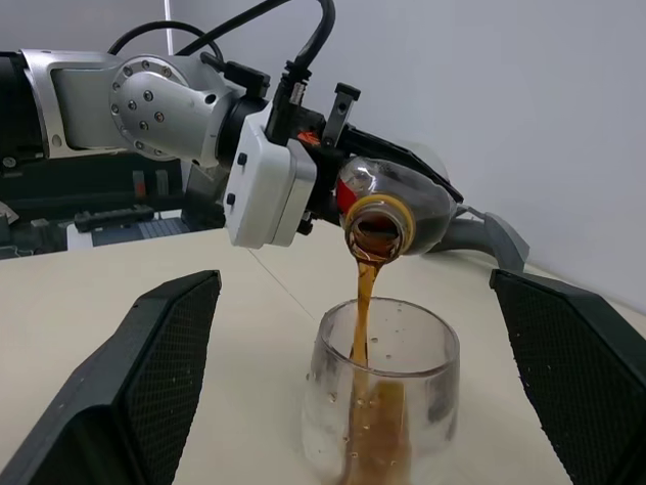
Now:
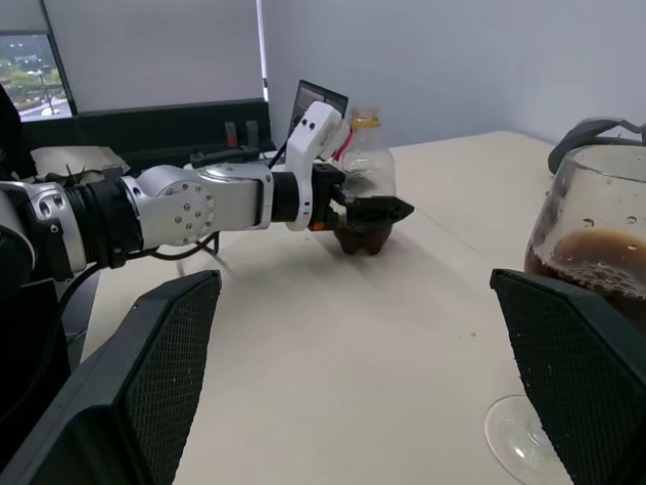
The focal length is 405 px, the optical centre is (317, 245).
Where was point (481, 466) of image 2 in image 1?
out of view
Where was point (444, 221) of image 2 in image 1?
[323, 290]
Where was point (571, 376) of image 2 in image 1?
on the gripper
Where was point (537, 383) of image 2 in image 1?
on the gripper
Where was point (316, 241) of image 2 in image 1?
hidden
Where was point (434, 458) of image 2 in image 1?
out of view
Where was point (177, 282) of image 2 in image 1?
on the gripper
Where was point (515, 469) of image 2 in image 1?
out of view
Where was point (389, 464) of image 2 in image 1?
out of view
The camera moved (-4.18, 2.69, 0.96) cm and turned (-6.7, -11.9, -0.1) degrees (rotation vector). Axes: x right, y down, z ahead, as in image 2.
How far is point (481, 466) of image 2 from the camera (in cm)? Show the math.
Match in image 1: out of view, so can't triangulate
Estimated depth ≈ 24.1 cm
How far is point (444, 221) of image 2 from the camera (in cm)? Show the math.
Match in image 1: (323, 290)
Lens distortion: small
Without the rotation = (323, 290) rotated by (6.7, 11.9, 0.1) degrees = (408, 243)
Disparity in x = 408 - 444 = -36 px
Pixels from centre = 408 - 317 = 91 px
Depth = (focal length · move right - pixels from centre · move ahead) / disparity = (405 · (-4.18) - 91 · 0.96) / (-36) = (-1692.9 - 87.36) / (-36) = -1780.26 / (-36) = 49.5 cm
